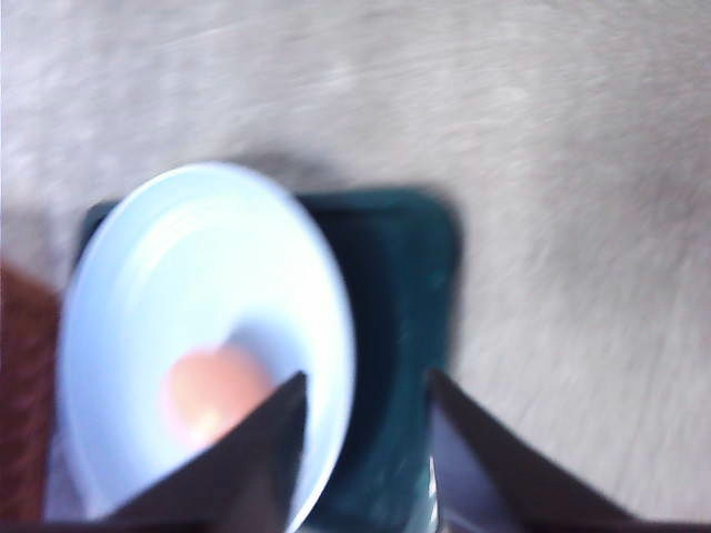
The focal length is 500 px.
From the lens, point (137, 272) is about 30.1cm away.
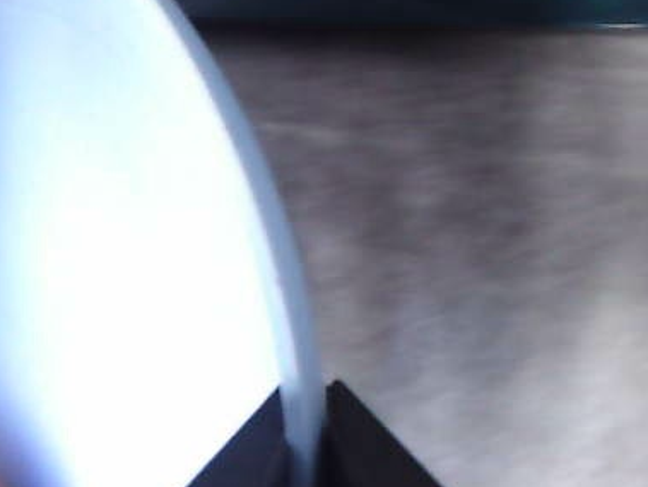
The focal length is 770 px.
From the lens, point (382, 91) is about 16.8cm away.
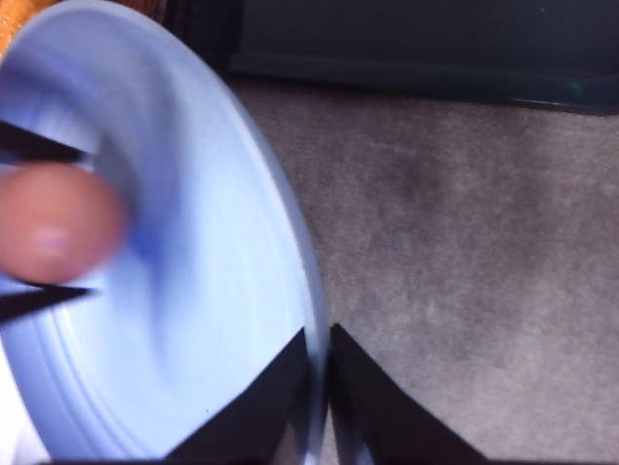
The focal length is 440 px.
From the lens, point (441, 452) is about 6.6cm away.
